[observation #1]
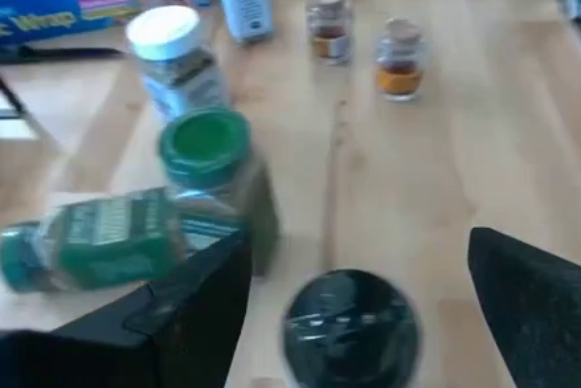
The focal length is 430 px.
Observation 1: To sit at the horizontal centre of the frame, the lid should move right.
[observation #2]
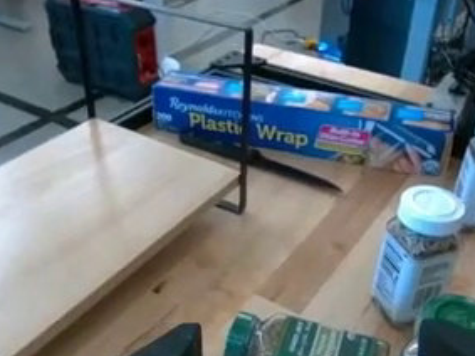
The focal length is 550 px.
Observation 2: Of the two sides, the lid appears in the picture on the right.
